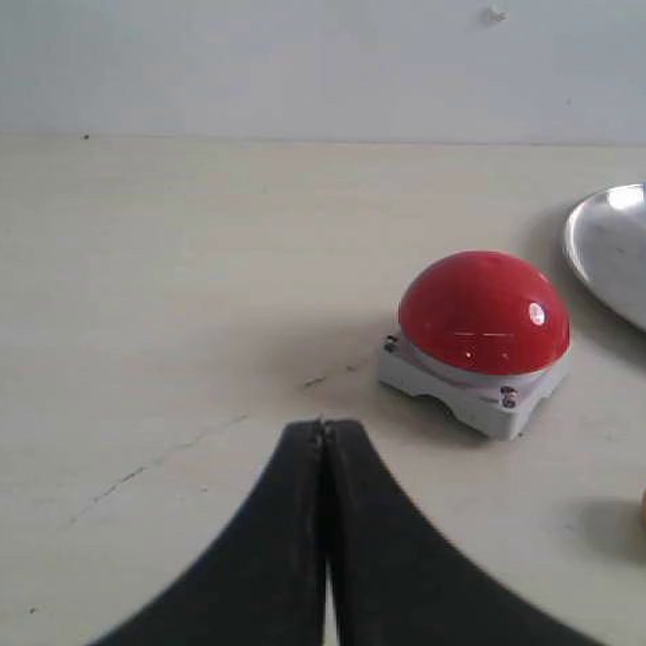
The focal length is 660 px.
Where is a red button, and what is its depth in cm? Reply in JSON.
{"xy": [483, 312], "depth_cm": 31.7}
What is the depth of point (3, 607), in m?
0.279
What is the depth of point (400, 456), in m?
0.346
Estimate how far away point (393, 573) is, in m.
0.071
